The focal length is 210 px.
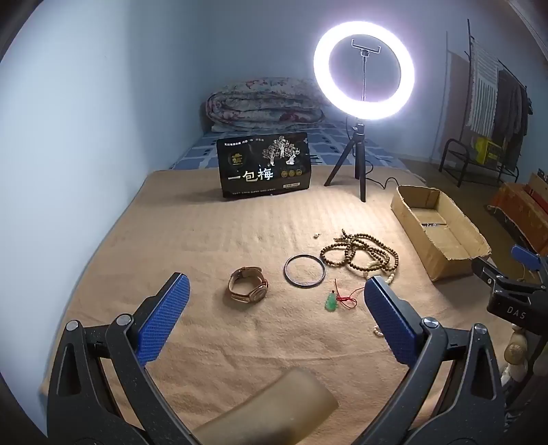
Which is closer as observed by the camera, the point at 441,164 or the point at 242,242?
the point at 242,242

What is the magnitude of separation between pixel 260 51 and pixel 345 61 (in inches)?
46.91

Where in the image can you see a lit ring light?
(364, 70)

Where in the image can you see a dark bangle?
(305,270)

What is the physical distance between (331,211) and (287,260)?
187mm

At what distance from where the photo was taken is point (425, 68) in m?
1.241

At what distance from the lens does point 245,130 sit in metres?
1.171

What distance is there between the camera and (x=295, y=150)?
52.8cm

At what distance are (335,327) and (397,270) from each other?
0.167 meters

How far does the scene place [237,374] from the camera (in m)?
0.206

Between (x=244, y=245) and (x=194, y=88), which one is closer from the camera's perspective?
(x=244, y=245)

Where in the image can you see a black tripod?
[358, 164]

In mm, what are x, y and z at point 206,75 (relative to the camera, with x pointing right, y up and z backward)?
(-444, 918, -1106)

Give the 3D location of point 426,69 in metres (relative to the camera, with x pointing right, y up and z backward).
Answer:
(1.464, 1.404, -1.238)

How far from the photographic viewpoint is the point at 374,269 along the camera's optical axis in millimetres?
326

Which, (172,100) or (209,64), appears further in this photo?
(209,64)

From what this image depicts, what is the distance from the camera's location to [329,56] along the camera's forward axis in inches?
14.79

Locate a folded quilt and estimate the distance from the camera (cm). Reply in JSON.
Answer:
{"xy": [264, 103], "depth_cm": 111.4}

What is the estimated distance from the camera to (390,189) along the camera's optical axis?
0.589 m

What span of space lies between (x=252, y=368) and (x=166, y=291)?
0.668 ft

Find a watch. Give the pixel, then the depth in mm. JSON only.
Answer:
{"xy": [247, 284], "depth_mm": 322}

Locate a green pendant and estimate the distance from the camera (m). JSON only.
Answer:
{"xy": [331, 303], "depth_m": 0.289}

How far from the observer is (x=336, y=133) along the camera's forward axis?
1.185 meters
